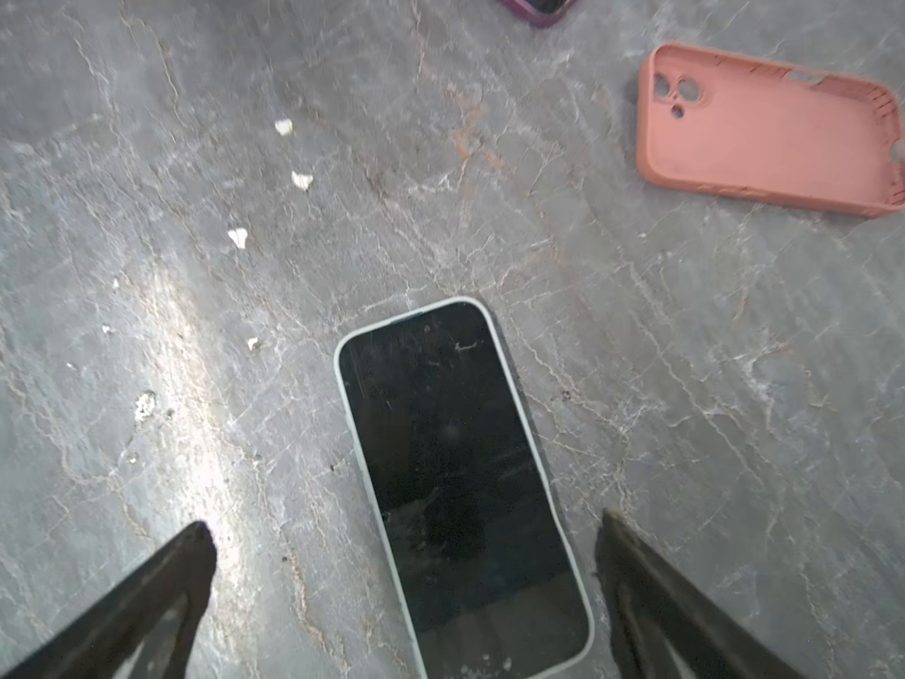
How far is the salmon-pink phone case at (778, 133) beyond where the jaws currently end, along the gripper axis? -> Roughly 0.175 m.
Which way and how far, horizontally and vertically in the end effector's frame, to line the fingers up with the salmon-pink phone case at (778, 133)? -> 0.215 m right and 0.081 m up.
